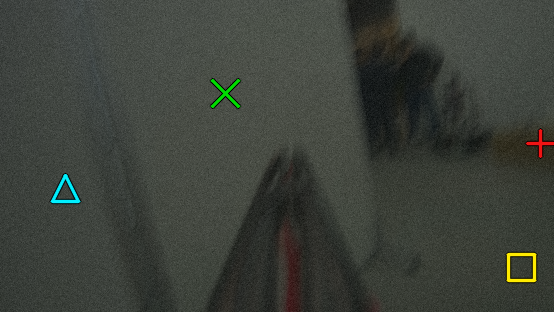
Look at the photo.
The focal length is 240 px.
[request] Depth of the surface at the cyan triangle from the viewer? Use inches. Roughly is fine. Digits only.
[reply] 17
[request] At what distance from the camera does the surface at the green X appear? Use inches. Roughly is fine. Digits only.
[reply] 27
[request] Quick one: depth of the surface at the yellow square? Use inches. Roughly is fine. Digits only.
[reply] 40
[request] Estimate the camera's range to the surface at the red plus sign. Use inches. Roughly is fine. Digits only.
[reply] 84
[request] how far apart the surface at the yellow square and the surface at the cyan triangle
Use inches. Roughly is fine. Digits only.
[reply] 66
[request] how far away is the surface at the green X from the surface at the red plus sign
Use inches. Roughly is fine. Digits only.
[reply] 121
